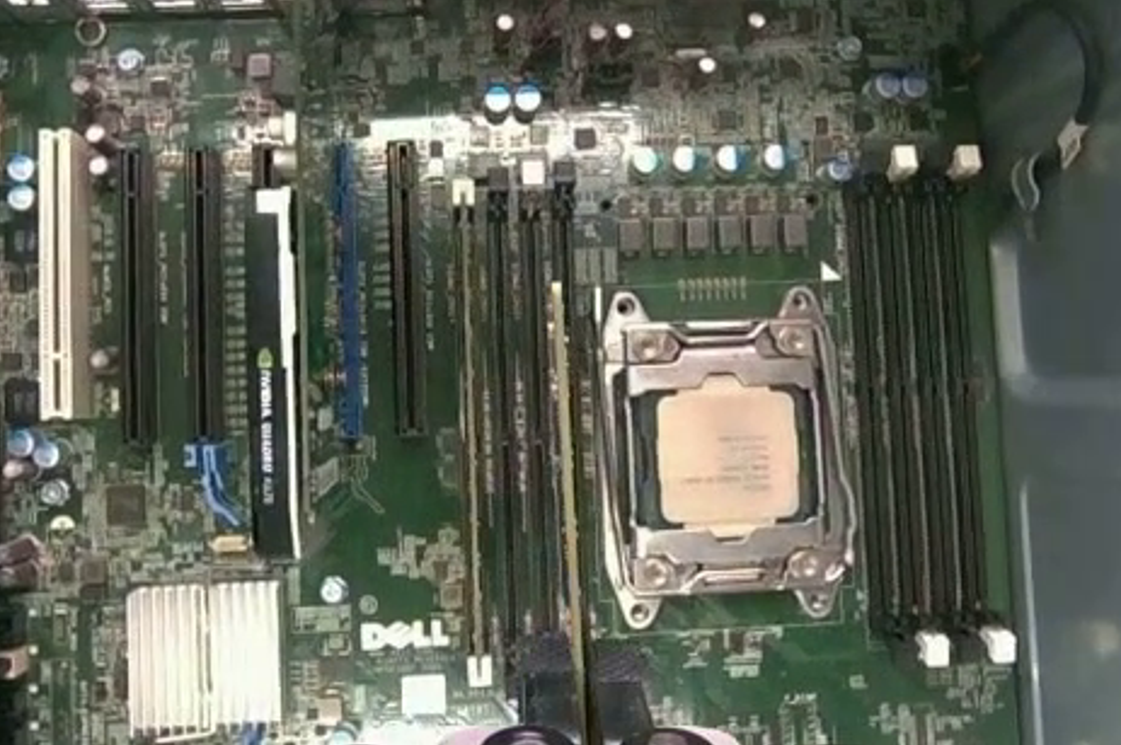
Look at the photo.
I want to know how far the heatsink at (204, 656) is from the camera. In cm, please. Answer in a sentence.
The heatsink at (204, 656) has a depth from the camera of 27.9 centimetres.
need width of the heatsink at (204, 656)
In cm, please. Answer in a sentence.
To grasp the heatsink at (204, 656), the gripper must open about 4.3 centimetres.
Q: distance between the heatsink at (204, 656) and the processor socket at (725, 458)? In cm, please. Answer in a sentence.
The direct distance between the heatsink at (204, 656) and the processor socket at (725, 458) works out to 16.5 centimetres.
